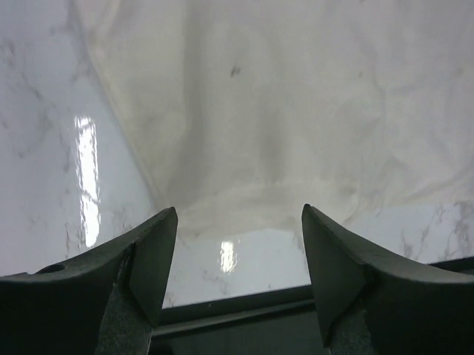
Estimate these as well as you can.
How big is the gap between the gripper tips and the cloth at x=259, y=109?
6 inches

